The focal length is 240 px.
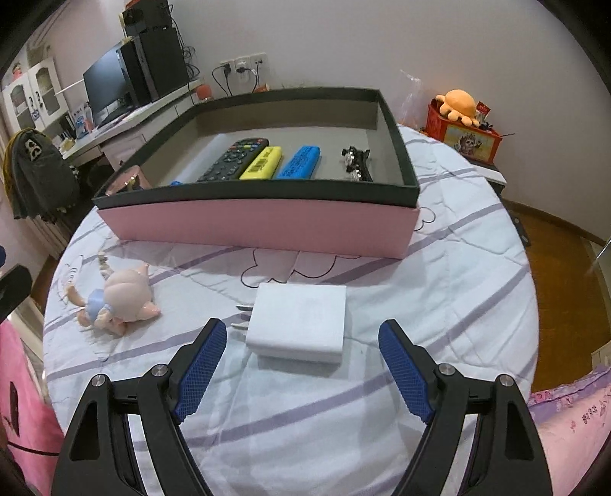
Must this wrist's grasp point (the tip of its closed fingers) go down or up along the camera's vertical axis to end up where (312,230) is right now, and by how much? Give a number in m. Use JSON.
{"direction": "up", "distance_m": 0.056}

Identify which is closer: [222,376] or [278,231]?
[222,376]

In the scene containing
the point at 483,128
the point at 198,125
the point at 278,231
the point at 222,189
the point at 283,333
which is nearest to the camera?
the point at 283,333

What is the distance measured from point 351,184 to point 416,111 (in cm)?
108.4

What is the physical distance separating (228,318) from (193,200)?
82 mm

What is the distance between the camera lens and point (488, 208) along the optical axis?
176mm

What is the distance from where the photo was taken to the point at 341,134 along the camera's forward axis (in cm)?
26.8

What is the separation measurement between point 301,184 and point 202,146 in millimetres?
256

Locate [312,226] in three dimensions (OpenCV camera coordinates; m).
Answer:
(0.007, -0.022, 0.146)

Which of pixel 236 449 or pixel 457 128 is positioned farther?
pixel 457 128

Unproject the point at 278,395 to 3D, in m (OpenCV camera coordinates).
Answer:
(-0.012, 0.072, 0.111)

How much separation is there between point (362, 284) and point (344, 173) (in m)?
0.12

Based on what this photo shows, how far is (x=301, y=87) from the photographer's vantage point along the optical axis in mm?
257

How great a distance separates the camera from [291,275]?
0.513 feet

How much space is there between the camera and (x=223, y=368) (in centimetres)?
12.2

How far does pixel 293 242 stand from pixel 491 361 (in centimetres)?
15.7

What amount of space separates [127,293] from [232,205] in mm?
97

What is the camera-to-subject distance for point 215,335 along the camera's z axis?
0.10 meters

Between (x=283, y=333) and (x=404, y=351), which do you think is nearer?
(x=404, y=351)

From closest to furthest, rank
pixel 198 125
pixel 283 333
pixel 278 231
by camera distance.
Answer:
1. pixel 283 333
2. pixel 278 231
3. pixel 198 125

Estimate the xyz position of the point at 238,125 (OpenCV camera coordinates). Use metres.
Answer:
(-0.096, -0.207, 0.307)

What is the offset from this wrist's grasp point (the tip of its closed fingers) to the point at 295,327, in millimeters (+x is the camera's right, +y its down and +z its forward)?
(-4, -4, -15)

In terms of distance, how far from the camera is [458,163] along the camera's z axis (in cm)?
22.1

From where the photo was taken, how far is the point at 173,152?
267mm

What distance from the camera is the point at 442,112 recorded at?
71.2cm

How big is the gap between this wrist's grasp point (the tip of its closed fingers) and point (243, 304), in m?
0.04

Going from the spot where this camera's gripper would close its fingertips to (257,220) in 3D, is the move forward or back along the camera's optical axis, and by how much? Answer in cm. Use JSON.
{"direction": "forward", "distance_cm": 2.1}
